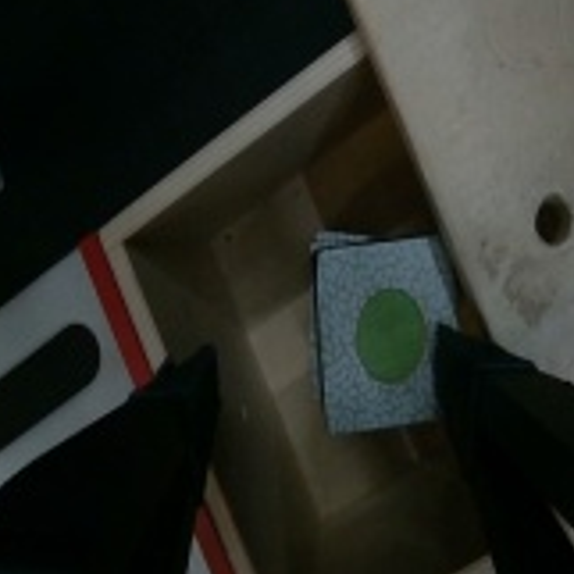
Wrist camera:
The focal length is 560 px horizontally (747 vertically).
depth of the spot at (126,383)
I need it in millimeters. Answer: 257 mm.
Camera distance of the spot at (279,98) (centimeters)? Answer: 14.9 cm.
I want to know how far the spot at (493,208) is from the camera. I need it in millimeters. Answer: 130 mm.
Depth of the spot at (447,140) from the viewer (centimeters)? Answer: 13.1 cm.
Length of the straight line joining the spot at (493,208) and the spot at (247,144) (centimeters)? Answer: 6.5 cm.
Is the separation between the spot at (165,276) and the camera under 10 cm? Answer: No.
